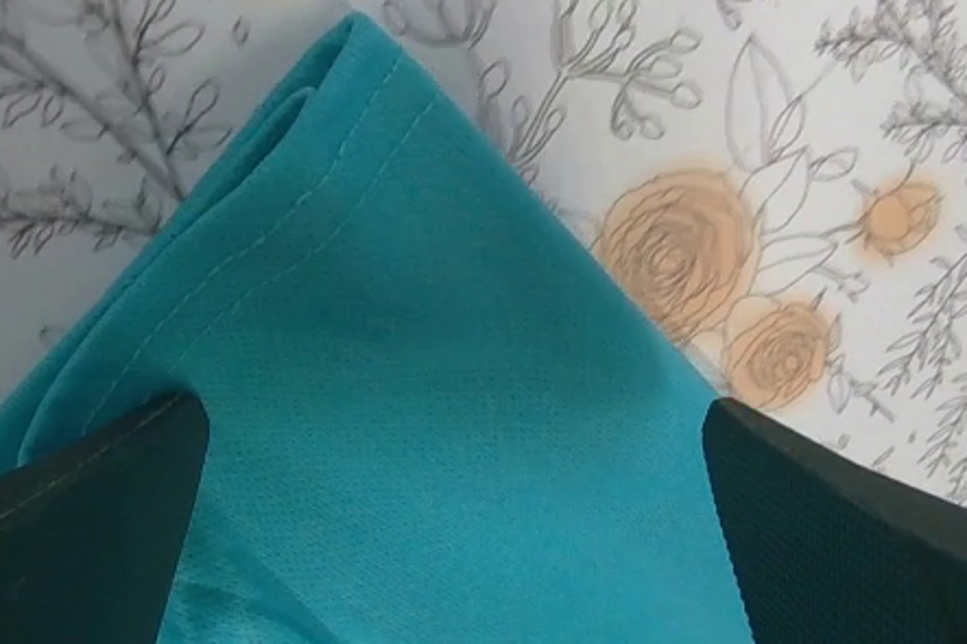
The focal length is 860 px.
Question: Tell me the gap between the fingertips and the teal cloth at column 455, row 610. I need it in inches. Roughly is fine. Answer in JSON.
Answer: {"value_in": 2}

